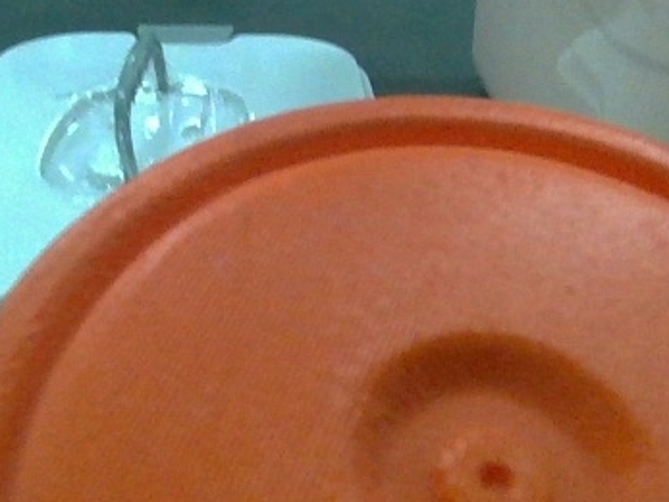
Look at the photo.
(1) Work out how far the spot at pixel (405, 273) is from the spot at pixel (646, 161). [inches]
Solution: 1.3
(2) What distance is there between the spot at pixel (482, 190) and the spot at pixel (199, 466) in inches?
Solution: 1.7
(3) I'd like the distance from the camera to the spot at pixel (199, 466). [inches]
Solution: 2.7
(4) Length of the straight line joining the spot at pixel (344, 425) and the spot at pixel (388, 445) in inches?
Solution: 0.2
